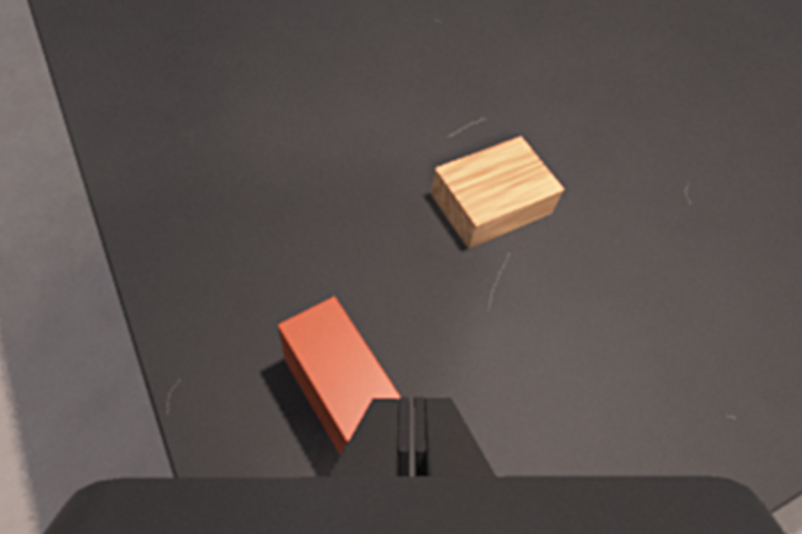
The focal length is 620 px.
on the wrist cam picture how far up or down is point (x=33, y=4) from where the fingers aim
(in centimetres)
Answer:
up: 9.9
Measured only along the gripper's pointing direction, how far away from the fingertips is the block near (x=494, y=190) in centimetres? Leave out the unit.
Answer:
22.2
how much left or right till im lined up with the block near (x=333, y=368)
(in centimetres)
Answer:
left: 3.4
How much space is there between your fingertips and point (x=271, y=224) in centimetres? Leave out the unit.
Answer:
23.0
